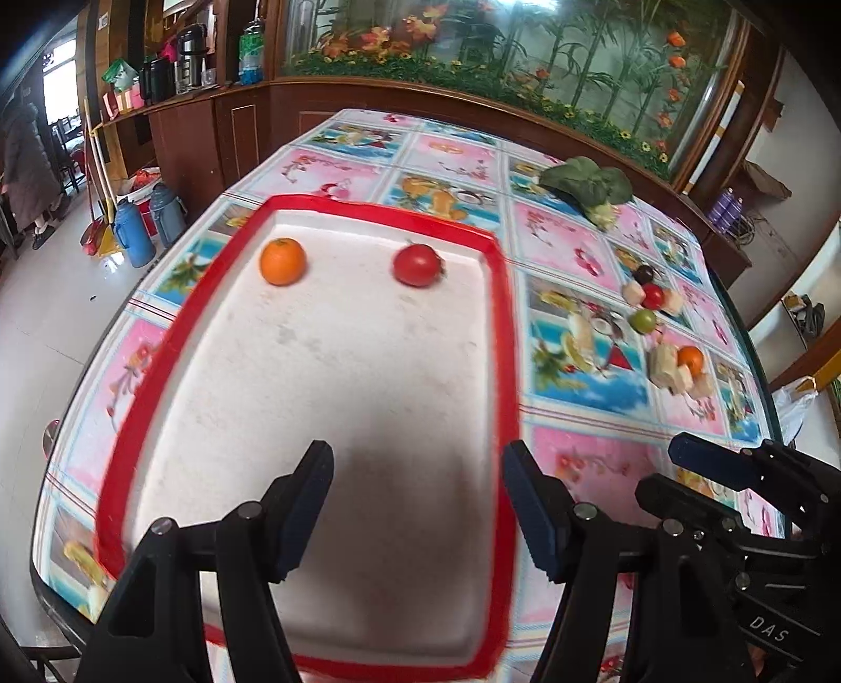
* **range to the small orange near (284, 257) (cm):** 20
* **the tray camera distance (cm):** 19
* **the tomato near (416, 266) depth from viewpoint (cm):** 22
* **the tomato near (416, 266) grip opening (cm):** 4
